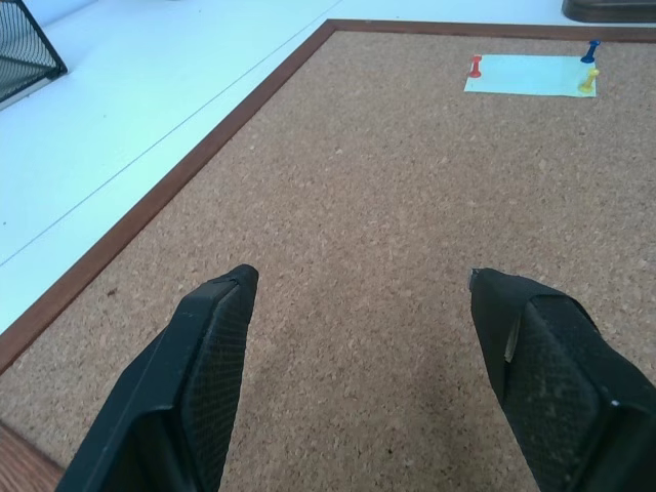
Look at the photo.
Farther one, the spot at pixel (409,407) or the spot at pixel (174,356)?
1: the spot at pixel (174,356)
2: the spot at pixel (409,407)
2
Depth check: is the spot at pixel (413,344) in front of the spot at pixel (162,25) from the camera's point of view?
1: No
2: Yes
2
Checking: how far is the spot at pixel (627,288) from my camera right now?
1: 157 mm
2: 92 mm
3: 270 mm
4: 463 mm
1
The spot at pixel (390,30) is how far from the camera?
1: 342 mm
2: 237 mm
1
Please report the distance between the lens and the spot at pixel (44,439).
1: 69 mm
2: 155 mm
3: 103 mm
2
